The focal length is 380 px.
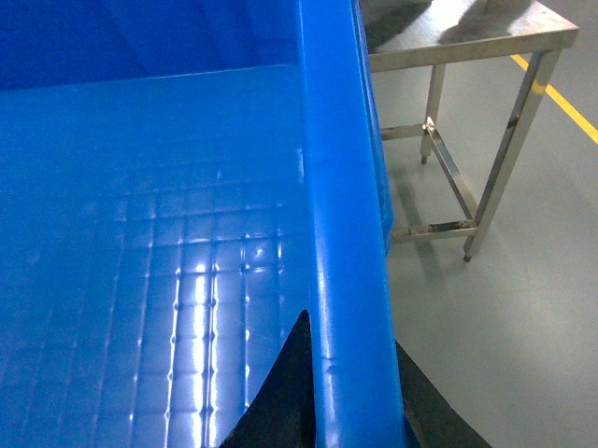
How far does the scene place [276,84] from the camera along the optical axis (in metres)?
0.289

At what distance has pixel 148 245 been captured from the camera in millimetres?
251

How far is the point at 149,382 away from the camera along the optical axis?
0.218 meters

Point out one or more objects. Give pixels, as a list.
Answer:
- steel table (467,112)

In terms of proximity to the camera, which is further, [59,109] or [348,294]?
[59,109]

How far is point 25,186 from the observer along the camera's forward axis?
27.6 cm

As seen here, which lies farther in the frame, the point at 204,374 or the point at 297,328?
the point at 204,374

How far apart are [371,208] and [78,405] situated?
22.5 cm

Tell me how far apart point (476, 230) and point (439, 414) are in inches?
46.17

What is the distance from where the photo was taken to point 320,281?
0.075 m

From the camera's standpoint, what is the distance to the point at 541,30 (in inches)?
30.31

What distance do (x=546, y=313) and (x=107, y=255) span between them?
1304mm

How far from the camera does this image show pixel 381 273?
2.98 inches

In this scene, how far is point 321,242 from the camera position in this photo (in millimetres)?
77

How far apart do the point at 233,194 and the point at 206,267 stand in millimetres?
54

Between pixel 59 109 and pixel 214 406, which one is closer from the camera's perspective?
pixel 214 406

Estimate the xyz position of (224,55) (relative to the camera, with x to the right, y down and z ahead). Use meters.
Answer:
(-0.064, -0.138, 0.293)

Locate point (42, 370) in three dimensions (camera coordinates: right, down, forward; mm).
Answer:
(-159, 84, 225)
